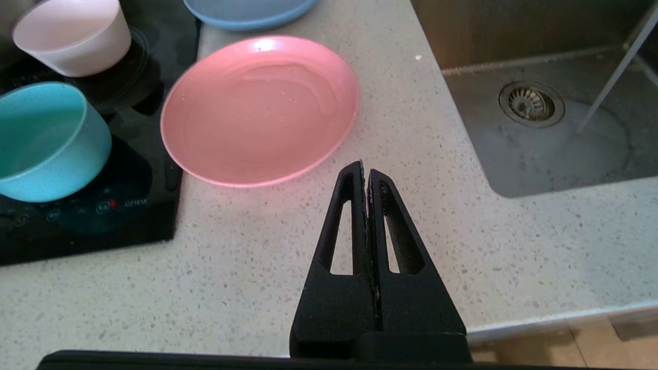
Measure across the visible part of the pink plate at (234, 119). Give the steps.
Physical size: about 19.9 cm
Endpoints: (164, 143), (355, 80)
Size in the image = sqrt((355 - 164)^2 + (143 - 80)^2) = 201 px
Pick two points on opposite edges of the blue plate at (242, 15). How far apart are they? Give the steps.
Physical size: about 13.8 cm
Endpoints: (195, 15), (302, 15)
Size in the image = 302 - 195 = 107 px
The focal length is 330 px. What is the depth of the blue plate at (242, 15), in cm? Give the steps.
Distance from the camera = focal length * physical size / size in the image = 330 * 13.8 / 107 = 42.6 cm
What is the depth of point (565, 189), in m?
0.287
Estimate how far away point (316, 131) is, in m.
0.340
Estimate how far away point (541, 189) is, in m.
0.288
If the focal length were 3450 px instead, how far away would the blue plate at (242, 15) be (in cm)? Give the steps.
Distance from the camera = focal length * physical size / size in the image = 3450 * 13.8 / 107 = 445.0 cm
